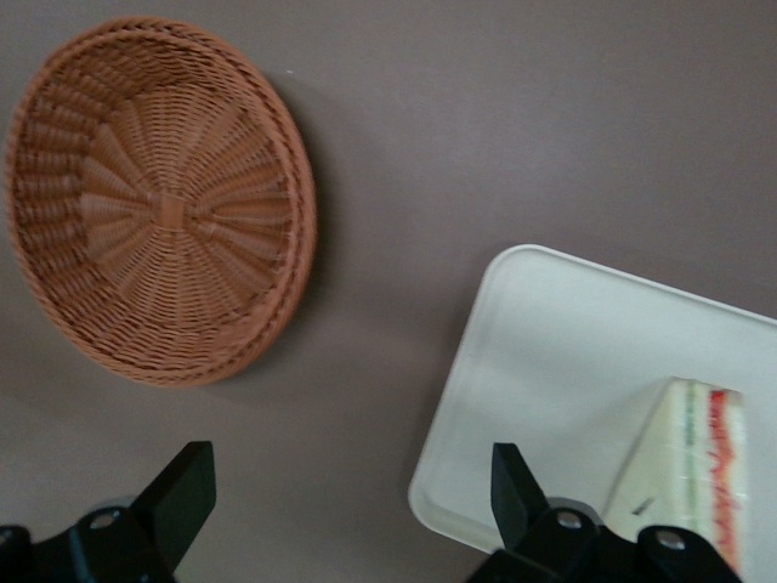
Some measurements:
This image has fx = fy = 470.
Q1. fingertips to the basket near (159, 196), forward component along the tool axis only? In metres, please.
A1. Roughly 0.278 m ahead of the tips.

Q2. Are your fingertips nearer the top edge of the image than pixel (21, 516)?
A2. Yes.

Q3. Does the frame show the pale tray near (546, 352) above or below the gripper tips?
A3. The pale tray near (546, 352) appears above the gripper tips in the frame.

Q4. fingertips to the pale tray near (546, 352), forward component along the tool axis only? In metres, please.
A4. Roughly 0.215 m ahead of the tips.

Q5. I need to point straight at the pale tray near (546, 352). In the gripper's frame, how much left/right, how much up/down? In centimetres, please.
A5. You'd move 13.9 cm right and 2.8 cm down.

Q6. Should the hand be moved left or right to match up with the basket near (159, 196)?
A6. Left, as far as I can tell.

